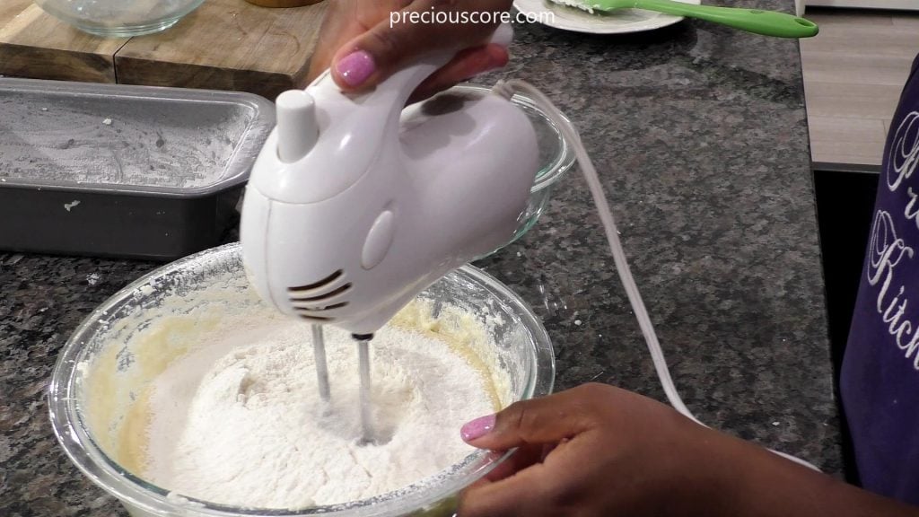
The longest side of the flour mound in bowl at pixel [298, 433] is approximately 7.3 inches.
